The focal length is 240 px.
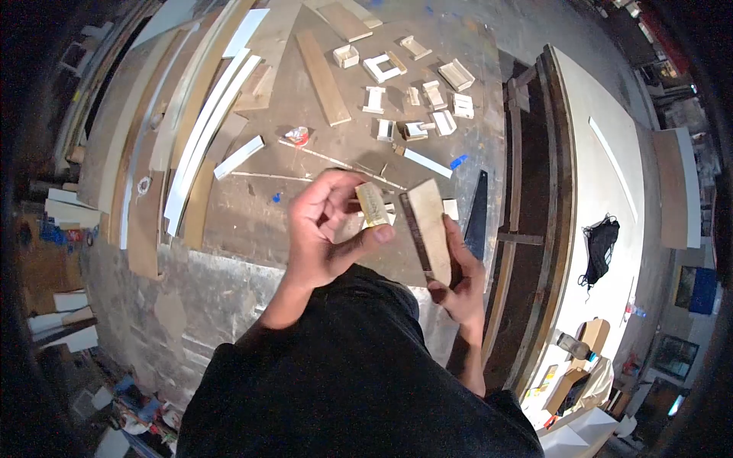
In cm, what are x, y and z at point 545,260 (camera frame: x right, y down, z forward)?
(83.7, 15.3, 90.0)

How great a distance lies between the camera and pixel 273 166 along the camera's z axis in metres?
0.65

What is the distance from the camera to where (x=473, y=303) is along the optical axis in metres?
0.28

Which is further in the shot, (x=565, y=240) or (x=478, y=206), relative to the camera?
(x=565, y=240)

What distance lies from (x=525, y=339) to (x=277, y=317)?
3.907ft

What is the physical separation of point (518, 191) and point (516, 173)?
5.29 inches

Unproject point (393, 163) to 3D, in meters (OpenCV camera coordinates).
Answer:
(0.066, -0.190, 0.678)

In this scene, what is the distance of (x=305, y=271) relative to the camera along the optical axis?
223mm

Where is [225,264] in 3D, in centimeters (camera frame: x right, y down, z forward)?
(-91.7, 22.7, 126.5)

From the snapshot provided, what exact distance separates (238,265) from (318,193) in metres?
1.33

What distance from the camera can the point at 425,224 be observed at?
0.27 meters

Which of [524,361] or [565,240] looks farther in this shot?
[524,361]

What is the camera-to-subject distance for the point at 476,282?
0.28 m

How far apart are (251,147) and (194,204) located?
0.27 m

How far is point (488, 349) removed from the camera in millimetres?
1283

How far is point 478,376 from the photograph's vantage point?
0.33 meters

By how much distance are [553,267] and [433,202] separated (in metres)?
0.94

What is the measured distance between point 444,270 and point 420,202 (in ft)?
0.31

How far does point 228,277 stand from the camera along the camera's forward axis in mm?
1282

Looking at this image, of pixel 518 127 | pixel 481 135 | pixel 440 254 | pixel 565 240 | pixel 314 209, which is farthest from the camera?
pixel 518 127

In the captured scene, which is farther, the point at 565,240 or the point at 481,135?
the point at 565,240

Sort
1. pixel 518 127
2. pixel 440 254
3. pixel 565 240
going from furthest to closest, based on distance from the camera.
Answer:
pixel 518 127, pixel 565 240, pixel 440 254

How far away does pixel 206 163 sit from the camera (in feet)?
1.97
